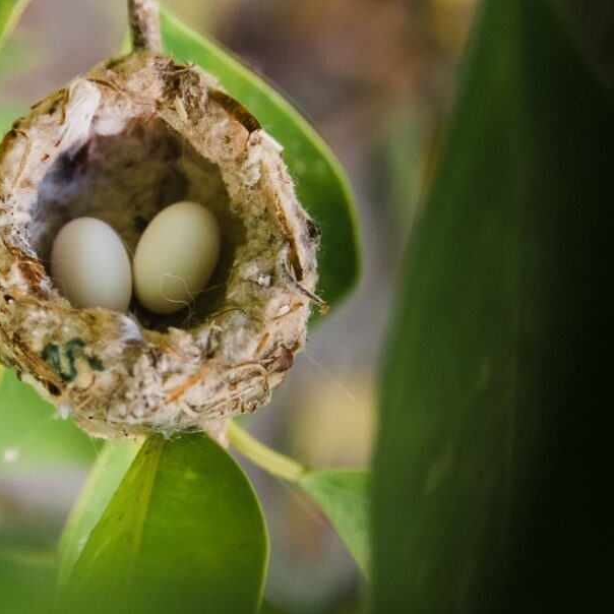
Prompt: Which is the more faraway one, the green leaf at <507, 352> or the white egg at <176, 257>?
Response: The white egg is more distant.

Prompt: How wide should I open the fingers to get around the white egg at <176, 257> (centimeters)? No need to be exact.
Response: Probably around 1 centimeter.

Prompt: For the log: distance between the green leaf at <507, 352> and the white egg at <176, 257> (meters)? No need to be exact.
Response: 0.04 meters

